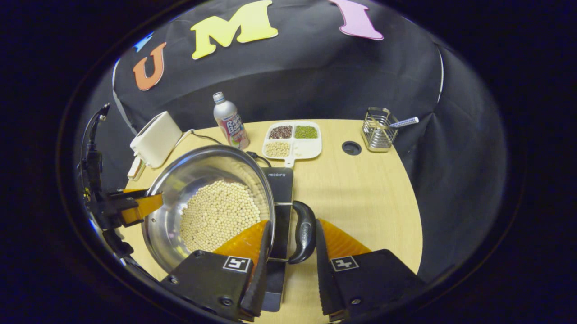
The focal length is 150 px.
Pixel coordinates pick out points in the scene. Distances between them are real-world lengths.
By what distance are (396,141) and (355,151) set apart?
480mm

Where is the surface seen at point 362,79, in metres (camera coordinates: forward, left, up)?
(0.394, -0.268, 0.359)

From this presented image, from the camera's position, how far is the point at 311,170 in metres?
0.327

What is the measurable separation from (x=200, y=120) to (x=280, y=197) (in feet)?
2.109

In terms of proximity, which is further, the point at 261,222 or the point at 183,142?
the point at 183,142

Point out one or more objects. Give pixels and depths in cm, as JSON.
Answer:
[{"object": "divided dish", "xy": [293, 139], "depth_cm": 39.2}, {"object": "black induction cooktop", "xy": [281, 194], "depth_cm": 25.2}]

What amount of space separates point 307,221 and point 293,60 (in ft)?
1.760

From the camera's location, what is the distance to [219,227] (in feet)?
0.628

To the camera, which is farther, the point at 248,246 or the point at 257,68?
the point at 257,68

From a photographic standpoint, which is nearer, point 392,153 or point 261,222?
point 261,222

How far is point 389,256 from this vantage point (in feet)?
0.180

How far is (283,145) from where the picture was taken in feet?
1.271

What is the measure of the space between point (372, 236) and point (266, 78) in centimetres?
61.9

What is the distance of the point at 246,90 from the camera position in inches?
19.11

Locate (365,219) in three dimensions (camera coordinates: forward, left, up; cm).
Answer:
(23.3, -14.7, -11.8)

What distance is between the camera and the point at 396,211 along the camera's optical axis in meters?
0.227

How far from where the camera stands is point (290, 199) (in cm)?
24.3

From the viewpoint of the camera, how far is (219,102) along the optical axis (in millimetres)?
297
